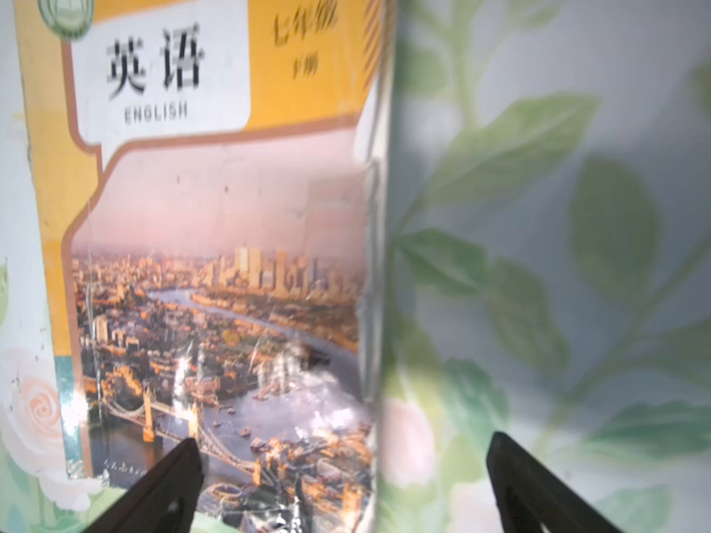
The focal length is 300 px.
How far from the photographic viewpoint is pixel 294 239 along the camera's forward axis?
0.133 meters

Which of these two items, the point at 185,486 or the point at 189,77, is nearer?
the point at 185,486

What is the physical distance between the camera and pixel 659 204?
11.1 cm

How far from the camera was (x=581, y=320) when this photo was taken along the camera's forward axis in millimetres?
119

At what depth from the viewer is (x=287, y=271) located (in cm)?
13.4

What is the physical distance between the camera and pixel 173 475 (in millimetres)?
74

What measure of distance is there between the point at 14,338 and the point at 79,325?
0.231 ft

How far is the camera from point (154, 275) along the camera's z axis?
5.79 inches

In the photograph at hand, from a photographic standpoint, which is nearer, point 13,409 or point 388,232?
point 388,232

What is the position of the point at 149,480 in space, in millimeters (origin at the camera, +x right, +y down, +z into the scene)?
(-51, 50, 69)

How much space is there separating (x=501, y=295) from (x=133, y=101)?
0.623 ft

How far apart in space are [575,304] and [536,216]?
0.111 ft

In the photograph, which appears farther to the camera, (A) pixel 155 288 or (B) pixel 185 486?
(A) pixel 155 288

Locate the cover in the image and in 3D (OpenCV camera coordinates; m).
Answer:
(220, 231), at (-0.064, -0.015, 0.137)

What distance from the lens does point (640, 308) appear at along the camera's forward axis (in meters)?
0.115

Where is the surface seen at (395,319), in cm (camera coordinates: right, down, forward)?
(1.7, 2.2, 13.3)

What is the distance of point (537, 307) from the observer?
4.79 inches

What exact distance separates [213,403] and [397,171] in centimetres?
13.9
